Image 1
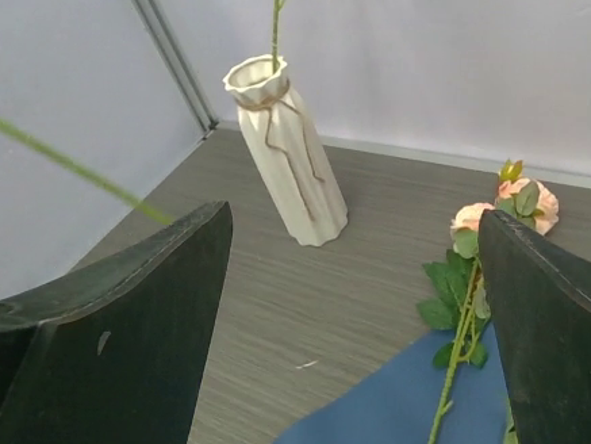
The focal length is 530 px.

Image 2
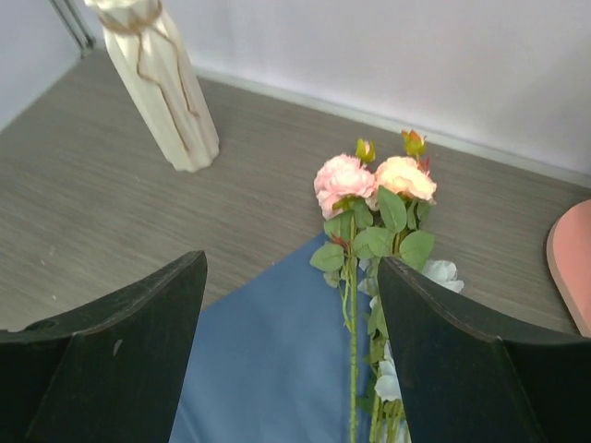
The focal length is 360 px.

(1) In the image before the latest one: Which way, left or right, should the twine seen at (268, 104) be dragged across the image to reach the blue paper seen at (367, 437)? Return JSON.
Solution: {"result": "right"}
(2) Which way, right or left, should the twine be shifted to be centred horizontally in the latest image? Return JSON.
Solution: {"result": "right"}
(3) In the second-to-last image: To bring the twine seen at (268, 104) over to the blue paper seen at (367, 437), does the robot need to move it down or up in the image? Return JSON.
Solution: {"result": "down"}
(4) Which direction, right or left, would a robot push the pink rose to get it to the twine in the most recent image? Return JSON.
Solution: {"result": "left"}
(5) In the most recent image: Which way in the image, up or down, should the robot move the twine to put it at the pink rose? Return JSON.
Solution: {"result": "down"}
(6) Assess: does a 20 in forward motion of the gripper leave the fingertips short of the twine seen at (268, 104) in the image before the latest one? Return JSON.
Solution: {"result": false}
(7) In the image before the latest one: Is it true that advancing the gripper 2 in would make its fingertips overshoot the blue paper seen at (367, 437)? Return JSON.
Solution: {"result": true}
